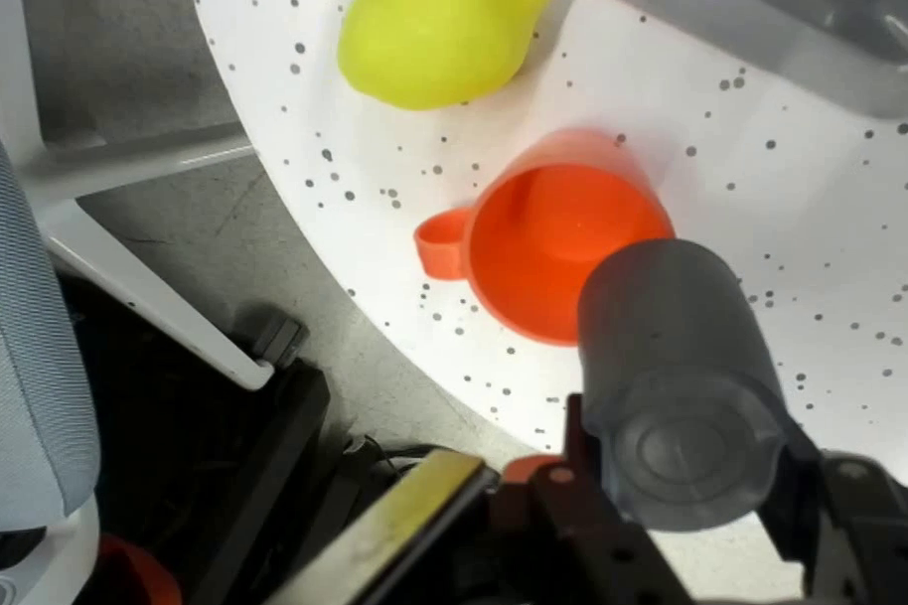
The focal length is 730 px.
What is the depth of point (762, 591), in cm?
114.3
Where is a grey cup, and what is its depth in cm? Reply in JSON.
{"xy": [668, 328], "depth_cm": 15.2}
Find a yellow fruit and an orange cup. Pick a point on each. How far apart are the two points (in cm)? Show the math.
Yellow fruit: at (434, 51), depth ≈ 17.6 cm
Orange cup: at (555, 234), depth ≈ 23.3 cm
Offset across the image ≈ 4.5 cm
Depth offset = 23.3 − 17.6 = 5.7 cm
Total distance = √(offset across the image² + depth offset²) = √(4.5² + 5.7²) = 7.3 cm
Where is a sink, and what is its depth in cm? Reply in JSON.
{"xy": [896, 89], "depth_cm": 19.8}
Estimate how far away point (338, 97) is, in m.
0.219
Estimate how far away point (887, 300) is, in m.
0.236
